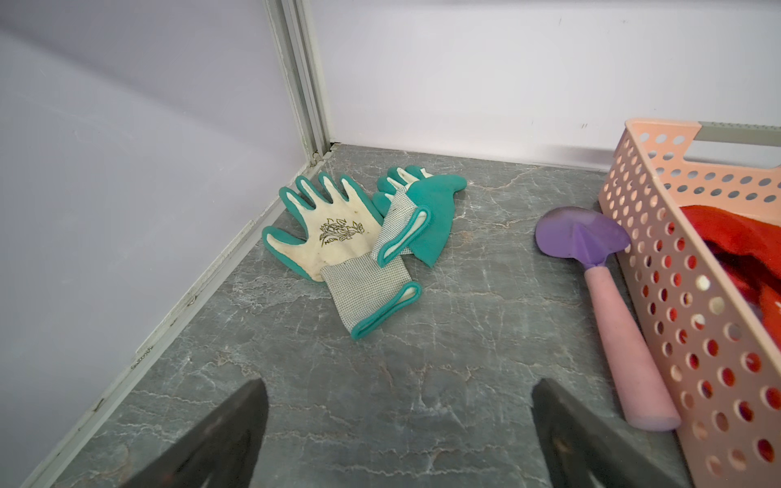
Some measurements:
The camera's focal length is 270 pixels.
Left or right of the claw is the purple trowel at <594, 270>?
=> Right
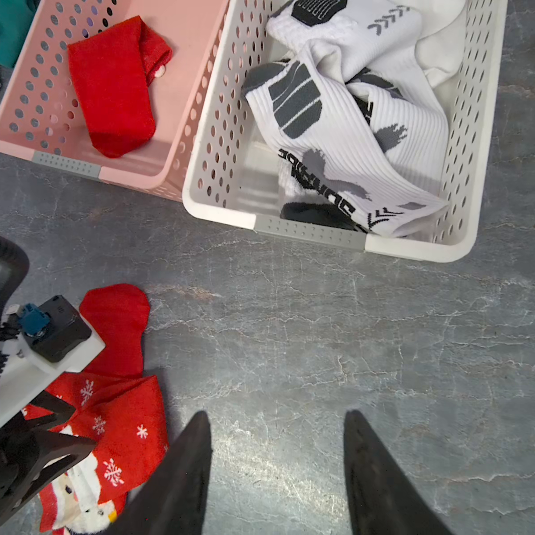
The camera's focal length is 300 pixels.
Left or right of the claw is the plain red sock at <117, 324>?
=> Left
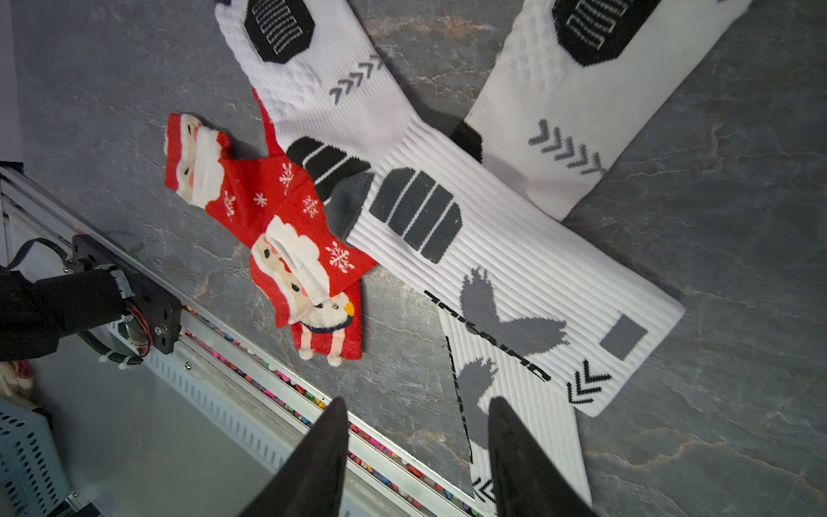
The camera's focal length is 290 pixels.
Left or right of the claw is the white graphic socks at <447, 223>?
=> Right
